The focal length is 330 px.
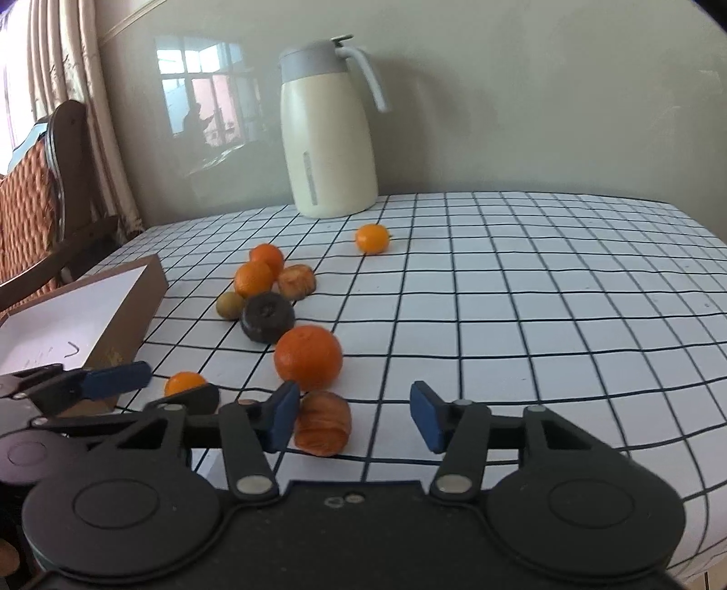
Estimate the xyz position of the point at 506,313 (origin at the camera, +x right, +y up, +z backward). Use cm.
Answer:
(11.6, -0.5, -24.3)

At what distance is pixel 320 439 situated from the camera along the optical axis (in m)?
0.155

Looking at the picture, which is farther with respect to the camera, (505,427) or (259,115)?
(259,115)

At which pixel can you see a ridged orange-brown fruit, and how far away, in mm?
(324, 423), 155 mm

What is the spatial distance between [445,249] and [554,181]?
13.28 inches

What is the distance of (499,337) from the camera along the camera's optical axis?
222 mm

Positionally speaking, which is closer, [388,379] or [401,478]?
[401,478]

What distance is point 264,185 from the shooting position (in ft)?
2.045

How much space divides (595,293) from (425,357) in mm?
172

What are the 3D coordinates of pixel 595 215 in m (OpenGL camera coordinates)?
(0.347, 0.134, -0.388)

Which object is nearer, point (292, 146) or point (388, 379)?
point (388, 379)

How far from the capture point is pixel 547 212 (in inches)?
16.19

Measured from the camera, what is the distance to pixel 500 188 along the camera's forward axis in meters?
0.531

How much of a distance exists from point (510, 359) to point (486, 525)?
0.576ft

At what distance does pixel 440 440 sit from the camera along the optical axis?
0.090 meters

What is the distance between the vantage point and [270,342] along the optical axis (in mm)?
250

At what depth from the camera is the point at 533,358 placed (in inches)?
7.81

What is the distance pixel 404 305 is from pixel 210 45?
641 millimetres
